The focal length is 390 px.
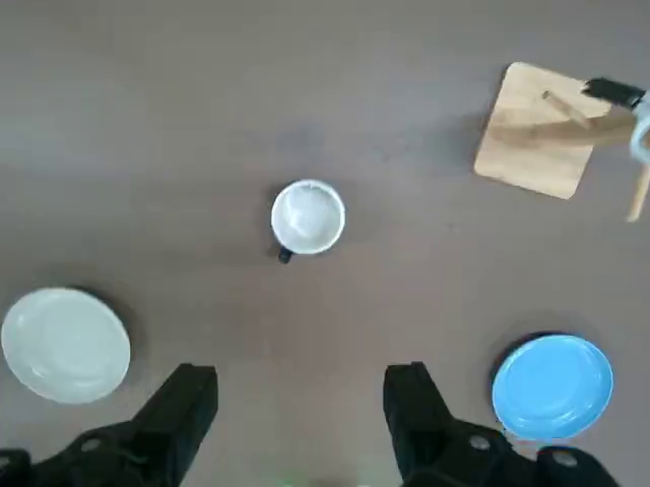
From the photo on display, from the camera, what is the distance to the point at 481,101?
0.56 metres

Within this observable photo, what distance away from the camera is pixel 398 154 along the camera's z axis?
57.7cm

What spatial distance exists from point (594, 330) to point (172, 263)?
69.2 centimetres

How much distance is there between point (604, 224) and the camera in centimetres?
60.2

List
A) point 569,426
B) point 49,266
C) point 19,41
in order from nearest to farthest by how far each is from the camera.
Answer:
point 19,41, point 49,266, point 569,426

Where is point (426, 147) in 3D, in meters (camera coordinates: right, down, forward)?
(0.143, -0.147, 0.575)

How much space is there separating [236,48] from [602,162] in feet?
1.84

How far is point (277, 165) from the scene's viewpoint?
0.58 meters

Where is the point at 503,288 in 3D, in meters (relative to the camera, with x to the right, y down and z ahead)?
(0.279, 0.065, 0.625)

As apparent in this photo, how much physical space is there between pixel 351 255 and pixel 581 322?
1.295 feet

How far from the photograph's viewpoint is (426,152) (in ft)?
1.89

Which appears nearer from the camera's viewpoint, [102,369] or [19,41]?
[19,41]

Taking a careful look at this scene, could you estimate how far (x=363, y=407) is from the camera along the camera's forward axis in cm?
67.1

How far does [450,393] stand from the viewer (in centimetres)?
66.6

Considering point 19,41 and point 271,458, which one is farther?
point 271,458

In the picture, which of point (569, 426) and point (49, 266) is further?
point (569, 426)

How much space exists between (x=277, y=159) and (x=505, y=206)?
0.35 meters

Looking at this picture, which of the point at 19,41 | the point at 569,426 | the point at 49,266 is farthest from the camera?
the point at 569,426

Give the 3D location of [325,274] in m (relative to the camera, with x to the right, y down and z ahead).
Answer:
(-0.004, 0.042, 0.618)

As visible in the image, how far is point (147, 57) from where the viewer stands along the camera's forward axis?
54.4 cm

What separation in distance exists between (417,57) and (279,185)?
0.873ft

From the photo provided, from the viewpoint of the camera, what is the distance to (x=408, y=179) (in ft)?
1.92

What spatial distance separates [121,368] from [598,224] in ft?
2.58
